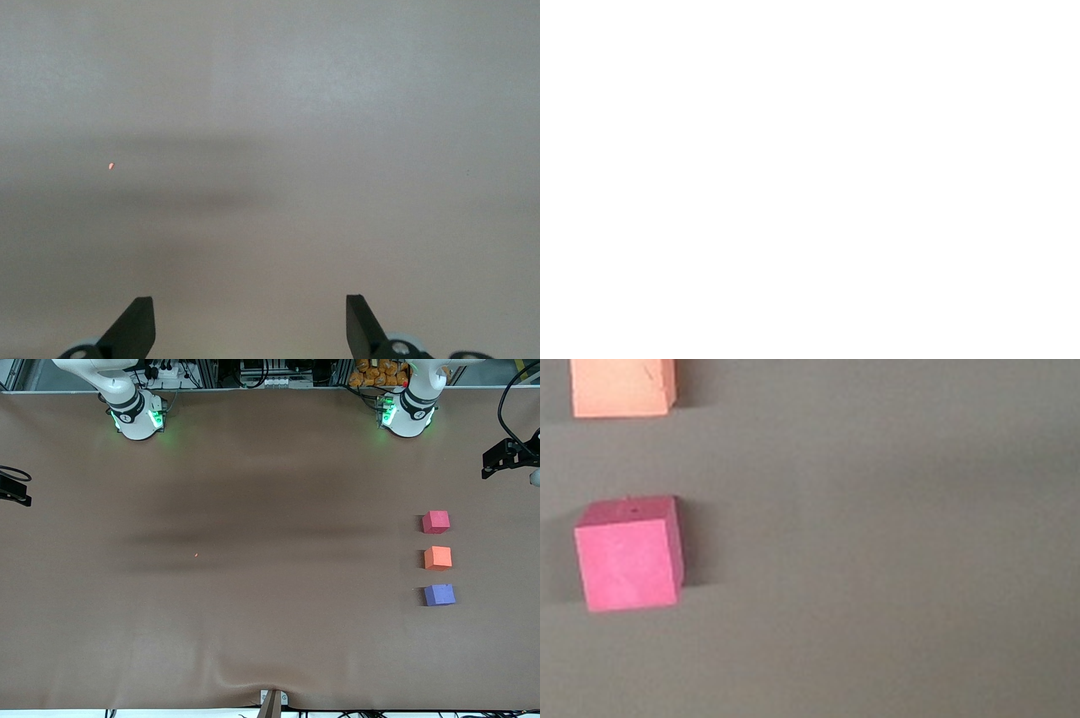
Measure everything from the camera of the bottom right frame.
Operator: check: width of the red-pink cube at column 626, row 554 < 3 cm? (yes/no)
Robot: no
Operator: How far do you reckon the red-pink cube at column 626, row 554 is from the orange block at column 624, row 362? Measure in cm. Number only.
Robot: 13
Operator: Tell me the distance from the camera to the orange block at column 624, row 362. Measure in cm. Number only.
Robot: 56
